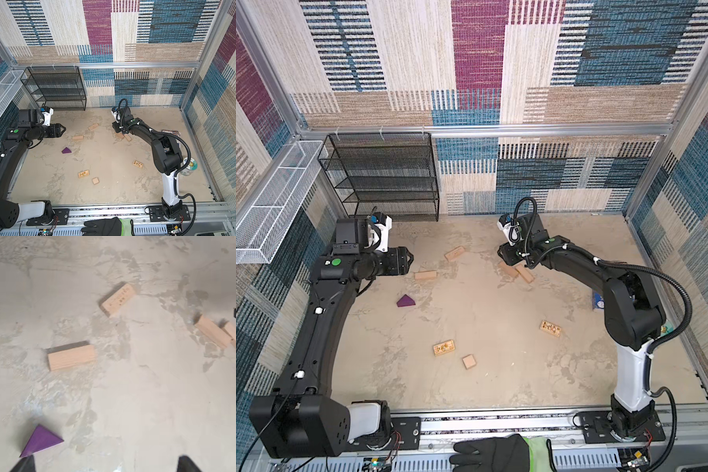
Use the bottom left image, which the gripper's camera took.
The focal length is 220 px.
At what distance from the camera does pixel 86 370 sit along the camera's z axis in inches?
14.29

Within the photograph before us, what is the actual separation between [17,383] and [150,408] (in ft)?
0.71

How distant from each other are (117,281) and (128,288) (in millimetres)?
31

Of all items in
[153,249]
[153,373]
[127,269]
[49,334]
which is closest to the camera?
[49,334]

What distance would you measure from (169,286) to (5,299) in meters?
0.33

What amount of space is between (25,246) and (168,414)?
0.39 meters

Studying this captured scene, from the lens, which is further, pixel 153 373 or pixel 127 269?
pixel 127 269

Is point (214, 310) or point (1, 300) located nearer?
point (1, 300)

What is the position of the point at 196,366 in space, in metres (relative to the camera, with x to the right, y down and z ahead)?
(0.149, 0.020, 0.429)

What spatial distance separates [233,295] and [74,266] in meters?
0.37

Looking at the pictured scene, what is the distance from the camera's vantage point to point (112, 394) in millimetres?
367

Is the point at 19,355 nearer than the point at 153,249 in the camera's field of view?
Yes

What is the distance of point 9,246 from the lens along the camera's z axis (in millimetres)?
372

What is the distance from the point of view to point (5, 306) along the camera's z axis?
13.60 inches

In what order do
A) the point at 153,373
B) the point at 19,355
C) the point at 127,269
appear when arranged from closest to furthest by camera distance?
the point at 19,355, the point at 153,373, the point at 127,269

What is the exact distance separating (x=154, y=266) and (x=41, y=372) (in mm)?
311

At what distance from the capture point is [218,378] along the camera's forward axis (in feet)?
1.44

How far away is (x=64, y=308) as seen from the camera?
376 millimetres

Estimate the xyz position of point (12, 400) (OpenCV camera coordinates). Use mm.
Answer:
(-156, 62, 320)

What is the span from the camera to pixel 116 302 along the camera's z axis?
15.51 inches

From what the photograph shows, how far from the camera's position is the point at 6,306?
0.35m

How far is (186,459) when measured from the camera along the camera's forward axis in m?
0.09

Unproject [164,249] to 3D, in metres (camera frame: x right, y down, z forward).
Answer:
(0.108, -0.228, 0.482)
